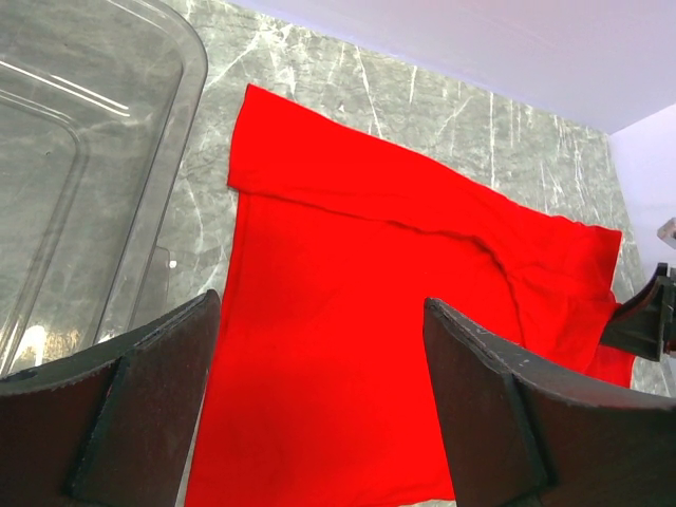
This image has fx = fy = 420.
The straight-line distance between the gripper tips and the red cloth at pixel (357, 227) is 11 inches.
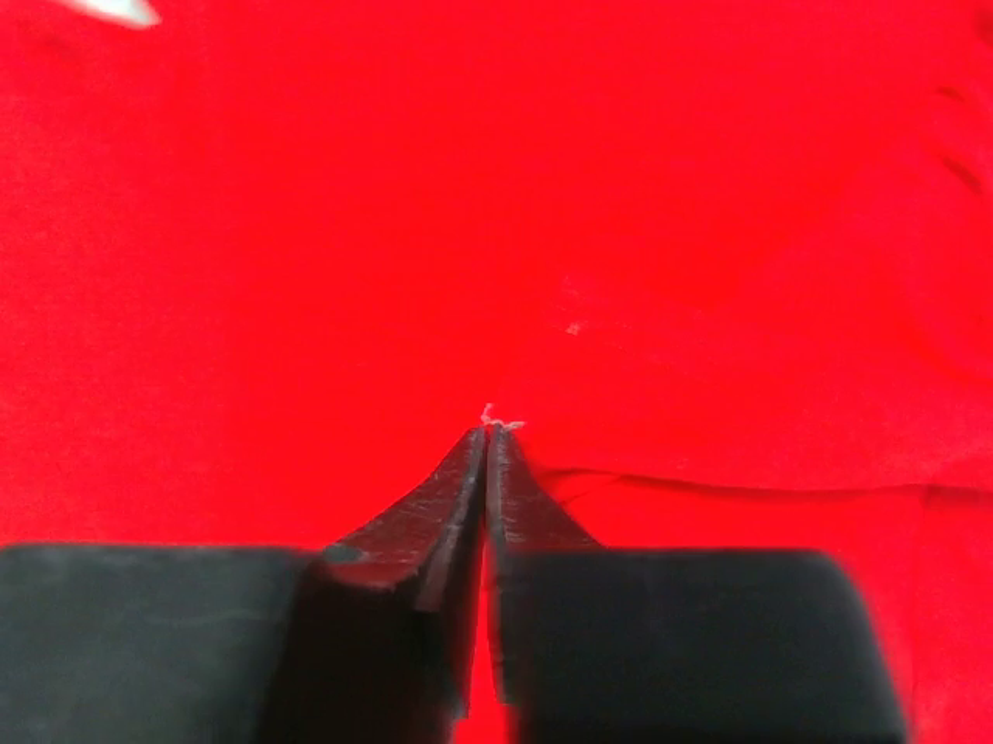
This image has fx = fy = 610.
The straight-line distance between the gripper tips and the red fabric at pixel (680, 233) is 4 inches.
